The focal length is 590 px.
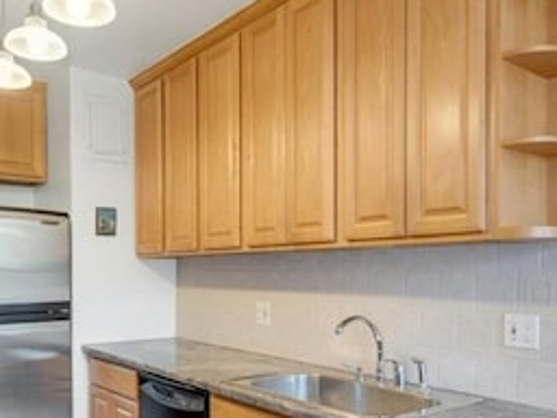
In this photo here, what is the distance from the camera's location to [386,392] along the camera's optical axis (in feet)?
7.29

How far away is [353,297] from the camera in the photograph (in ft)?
8.42

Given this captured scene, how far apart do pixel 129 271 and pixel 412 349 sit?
1.87 meters

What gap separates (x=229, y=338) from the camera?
322 centimetres

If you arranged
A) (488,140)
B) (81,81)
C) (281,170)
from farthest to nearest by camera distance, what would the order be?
(81,81) → (281,170) → (488,140)

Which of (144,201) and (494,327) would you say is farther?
(144,201)

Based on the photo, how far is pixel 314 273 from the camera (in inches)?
109

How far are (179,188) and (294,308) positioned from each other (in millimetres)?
913

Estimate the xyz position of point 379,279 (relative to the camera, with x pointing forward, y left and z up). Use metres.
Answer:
(2.47, -0.41, -0.31)

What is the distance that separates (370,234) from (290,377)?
768 mm

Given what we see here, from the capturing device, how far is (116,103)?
3556 mm

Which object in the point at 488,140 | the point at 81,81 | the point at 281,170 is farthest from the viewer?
the point at 81,81

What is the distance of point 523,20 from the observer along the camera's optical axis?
1.91 meters

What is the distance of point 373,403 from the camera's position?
225cm

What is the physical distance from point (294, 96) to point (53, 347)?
1842mm

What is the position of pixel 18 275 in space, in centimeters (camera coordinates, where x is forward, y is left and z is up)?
(293, 136, -35)

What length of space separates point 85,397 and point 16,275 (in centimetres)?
82

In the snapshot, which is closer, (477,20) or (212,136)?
(477,20)

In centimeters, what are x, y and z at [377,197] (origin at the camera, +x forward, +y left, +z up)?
(213, -34, 3)

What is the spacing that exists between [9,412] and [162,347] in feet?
2.83

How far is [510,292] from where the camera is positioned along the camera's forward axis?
2.02m

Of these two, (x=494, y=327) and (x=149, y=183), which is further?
(x=149, y=183)

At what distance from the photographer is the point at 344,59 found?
2.28 meters
